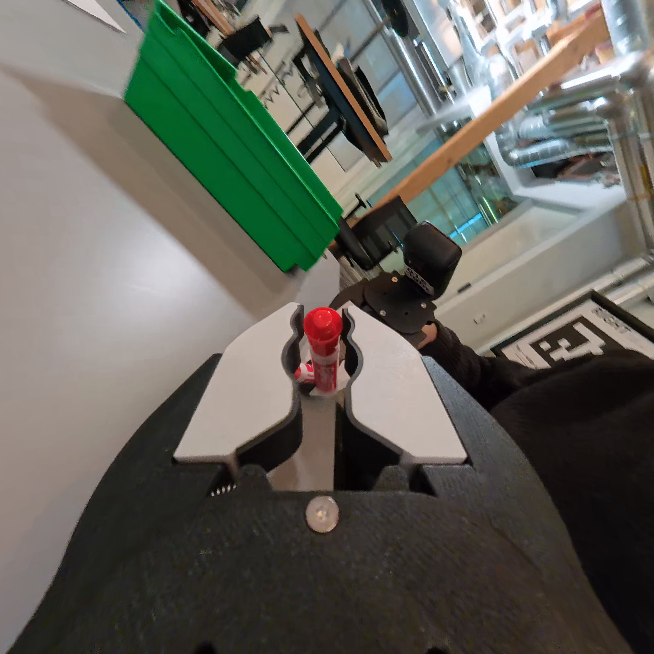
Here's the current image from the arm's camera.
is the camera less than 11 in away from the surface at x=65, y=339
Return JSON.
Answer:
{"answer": true}
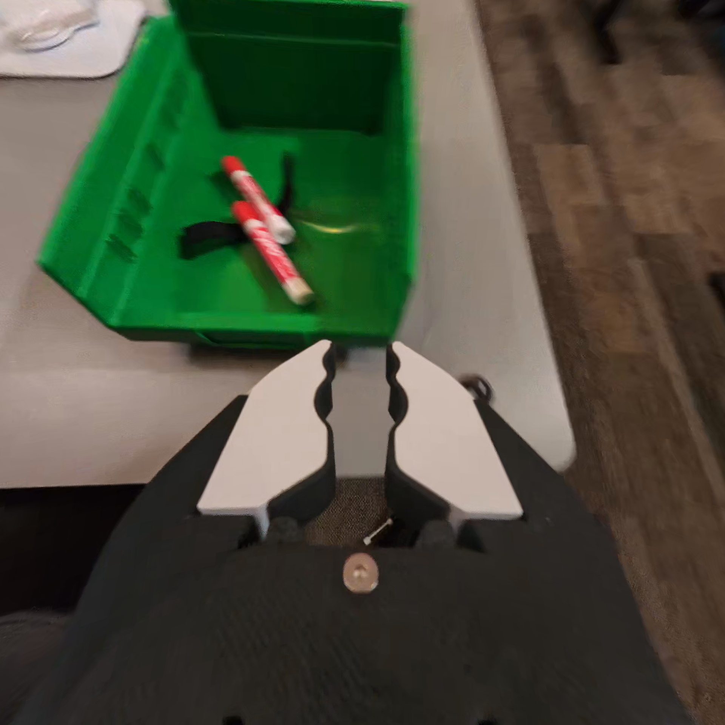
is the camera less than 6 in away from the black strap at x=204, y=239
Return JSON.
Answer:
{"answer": false}
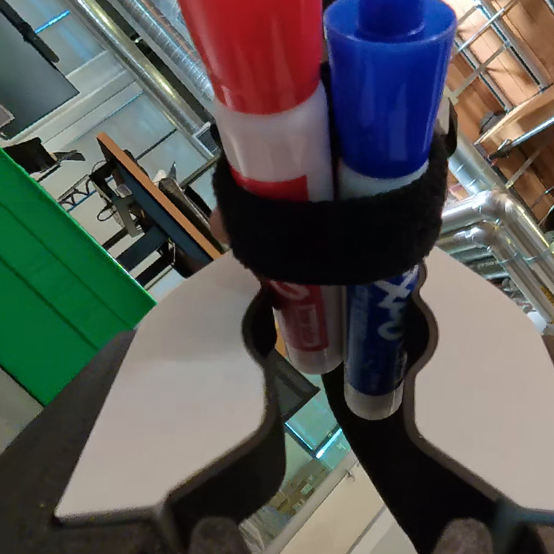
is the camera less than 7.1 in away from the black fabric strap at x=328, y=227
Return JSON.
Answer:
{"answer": true}
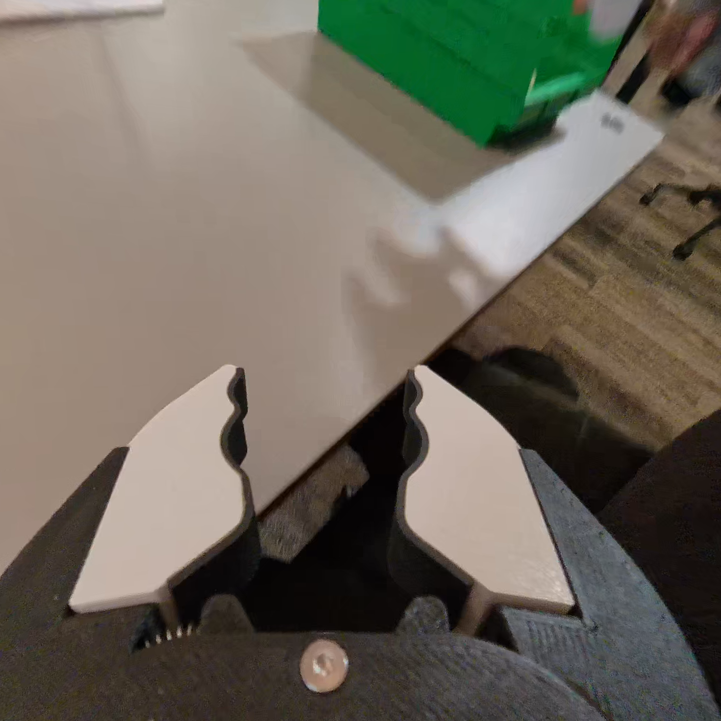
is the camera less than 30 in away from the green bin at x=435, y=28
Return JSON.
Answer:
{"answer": true}
